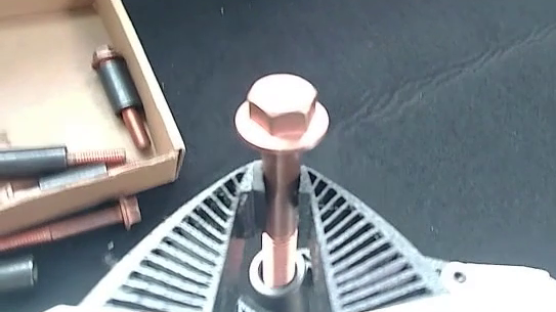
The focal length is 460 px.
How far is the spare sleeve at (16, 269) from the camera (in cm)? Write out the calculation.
True span ≈ 1.8 cm
Edges: (14, 258), (20, 288)
Span in pixels = √((20 - 14)² + (288 - 258)²) = 31 px
Depth = focal length · true span / span in pixels = 460 · 1.8 / 31 = 26.7 cm
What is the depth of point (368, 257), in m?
0.10
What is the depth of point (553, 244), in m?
0.37
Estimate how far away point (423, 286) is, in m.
0.09
